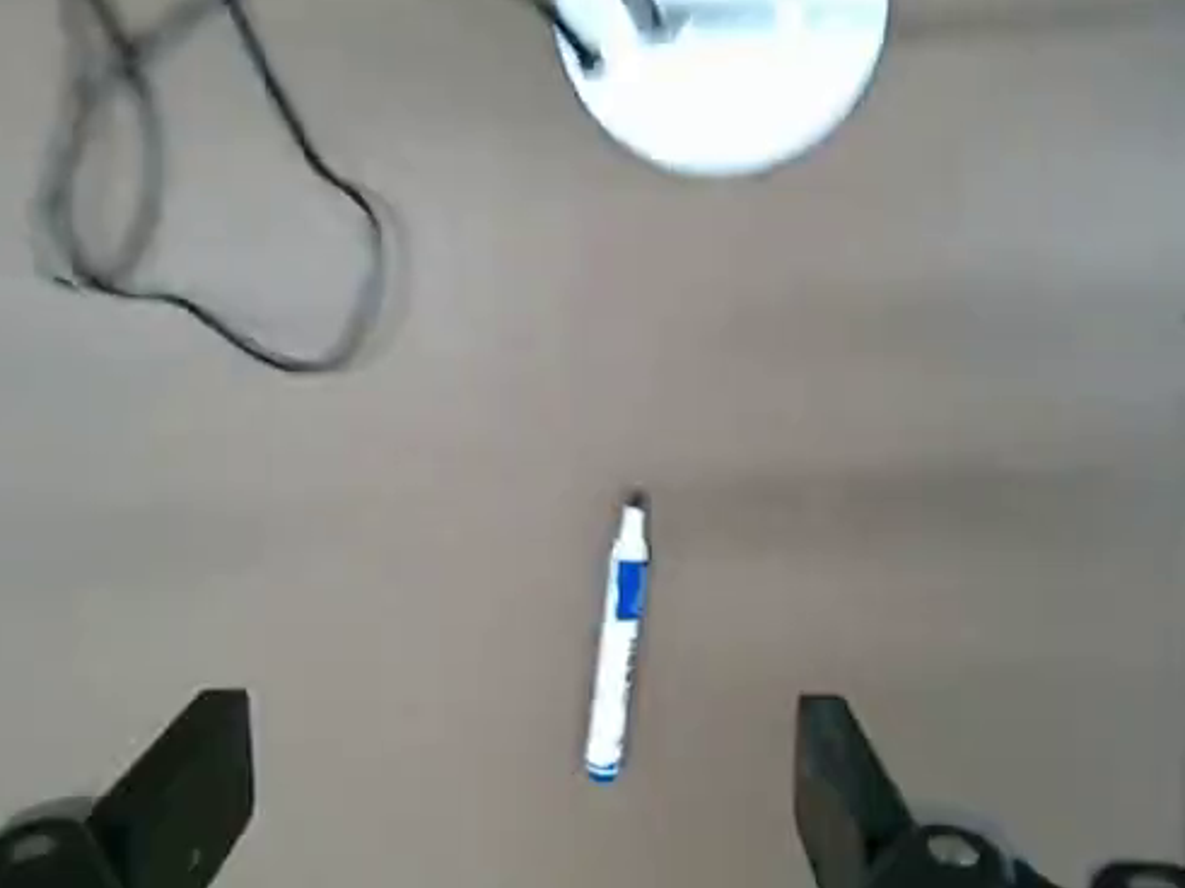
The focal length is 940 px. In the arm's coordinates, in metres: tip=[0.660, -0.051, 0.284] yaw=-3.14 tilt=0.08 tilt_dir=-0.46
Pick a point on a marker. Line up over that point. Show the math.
Marker: pixel (631, 548)
Spot straight below the gripper: (615, 458)
Gap right in the picture ~ 0.008 m
Gap up in the picture ~ -0.041 m
Picture right, in the arm's axes = (cos(yaw), sin(yaw)) = (cos(-3.14), sin(-3.14)) = (-1.000, -0.002)
Picture up, in the arm's axes = (-sin(yaw), cos(yaw)) = (0.002, -1.000)
Move = gap right * picture right + gap up * picture up = 0.008 * (-1.000, -0.002) + (-0.041) * (0.002, -1.000) = (-0.008, 0.041) m
Goal = tip + move = (0.660, -0.051) + (-0.008, 0.041) = (0.652, -0.010) m
Distance to move = sqrt((-0.008)**2 + 0.041**2) = 0.042 m
Lined up before moving (within 0.02 m)? 0.042 >= 0.02, so no
